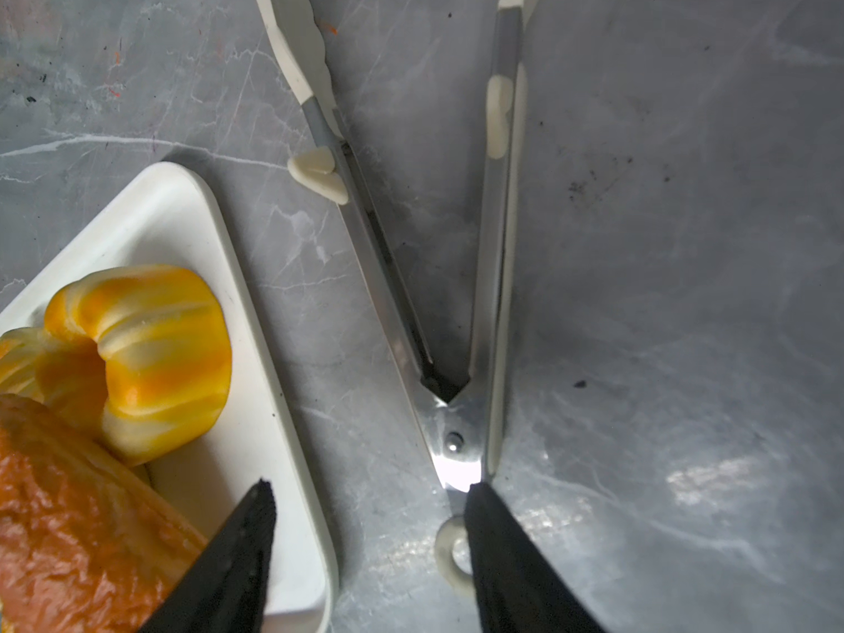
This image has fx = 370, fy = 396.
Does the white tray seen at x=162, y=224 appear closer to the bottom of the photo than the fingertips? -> No.
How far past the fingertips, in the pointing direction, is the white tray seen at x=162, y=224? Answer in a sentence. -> The white tray lies ahead of the gripper tips, along the gripper axis, by 13.6 centimeters.
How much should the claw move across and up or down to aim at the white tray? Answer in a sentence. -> The end effector points straight at the white tray after shifting 10.9 centimeters to the left and 2.6 centimeters up.
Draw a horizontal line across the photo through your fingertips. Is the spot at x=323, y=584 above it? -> No.
